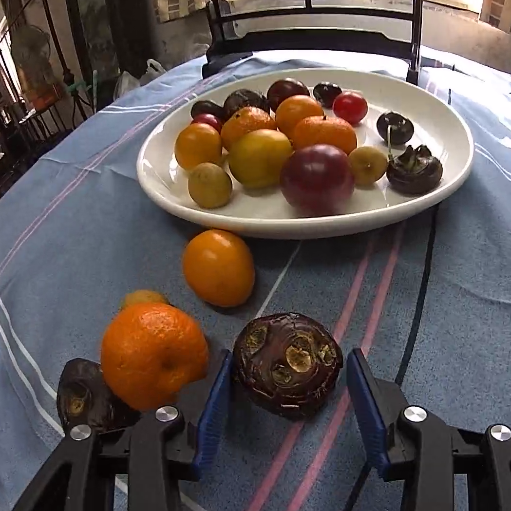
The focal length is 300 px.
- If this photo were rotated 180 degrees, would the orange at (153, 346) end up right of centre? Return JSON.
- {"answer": "yes"}
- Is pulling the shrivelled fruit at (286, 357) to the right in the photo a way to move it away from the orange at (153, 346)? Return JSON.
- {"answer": "yes"}
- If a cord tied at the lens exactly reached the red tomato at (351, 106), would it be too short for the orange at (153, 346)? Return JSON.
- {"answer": "no"}
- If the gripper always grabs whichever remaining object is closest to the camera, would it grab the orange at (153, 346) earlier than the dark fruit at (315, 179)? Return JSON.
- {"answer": "yes"}
